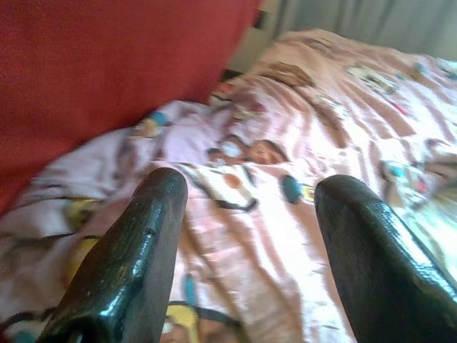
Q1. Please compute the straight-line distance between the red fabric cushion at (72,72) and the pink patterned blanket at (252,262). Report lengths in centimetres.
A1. 29.6

